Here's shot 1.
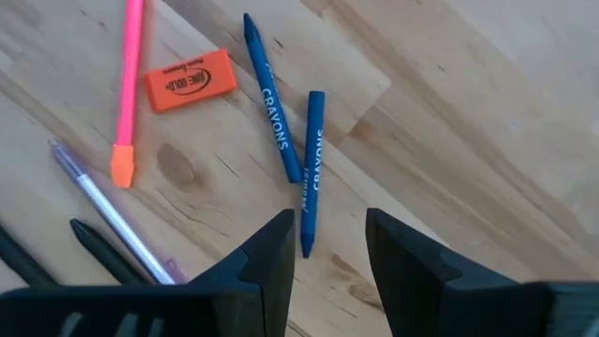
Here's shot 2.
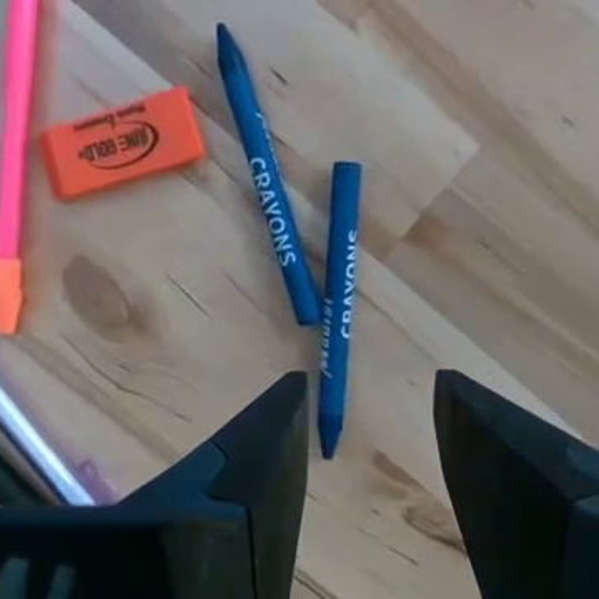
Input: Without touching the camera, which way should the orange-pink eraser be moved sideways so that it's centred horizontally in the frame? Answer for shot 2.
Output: right
